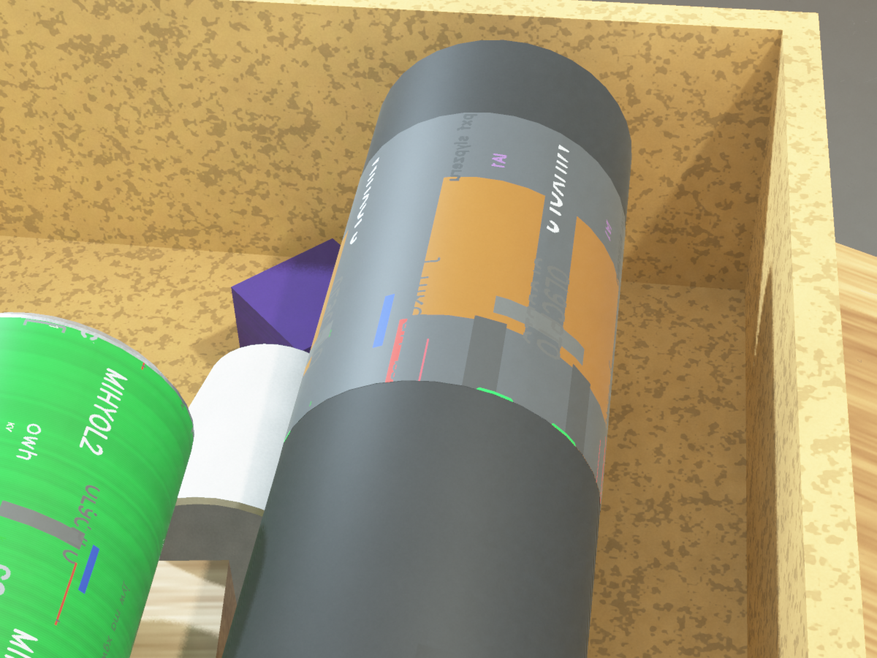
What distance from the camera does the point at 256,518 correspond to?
1.680ft

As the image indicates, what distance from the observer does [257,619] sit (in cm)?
35.5

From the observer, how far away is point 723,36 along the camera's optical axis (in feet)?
1.753

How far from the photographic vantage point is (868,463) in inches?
21.37

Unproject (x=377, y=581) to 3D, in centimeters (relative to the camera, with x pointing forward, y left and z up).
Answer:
(34.6, 1.4, -5.6)

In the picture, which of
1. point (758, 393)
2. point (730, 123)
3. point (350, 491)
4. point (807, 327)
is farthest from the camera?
point (730, 123)

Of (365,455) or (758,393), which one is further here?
(758,393)

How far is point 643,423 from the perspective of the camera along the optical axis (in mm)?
555

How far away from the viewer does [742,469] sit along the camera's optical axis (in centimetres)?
53.7

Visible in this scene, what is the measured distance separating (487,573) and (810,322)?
0.125 metres

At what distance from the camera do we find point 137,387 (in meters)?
0.379

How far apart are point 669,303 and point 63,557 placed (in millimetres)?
316

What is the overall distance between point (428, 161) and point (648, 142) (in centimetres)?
13.5

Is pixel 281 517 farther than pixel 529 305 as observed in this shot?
No

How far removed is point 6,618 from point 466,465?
11.1 cm

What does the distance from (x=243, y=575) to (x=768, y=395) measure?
176 mm

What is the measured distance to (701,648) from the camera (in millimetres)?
482

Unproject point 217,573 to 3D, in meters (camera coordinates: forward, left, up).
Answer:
(0.440, 0.063, -0.069)

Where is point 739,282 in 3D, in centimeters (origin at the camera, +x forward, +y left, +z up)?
(60.5, -11.7, 1.8)

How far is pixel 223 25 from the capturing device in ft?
1.837

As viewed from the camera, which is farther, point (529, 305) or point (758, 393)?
point (758, 393)

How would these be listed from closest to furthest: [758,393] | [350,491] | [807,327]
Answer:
[350,491], [807,327], [758,393]

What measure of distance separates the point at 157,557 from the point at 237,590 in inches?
4.60
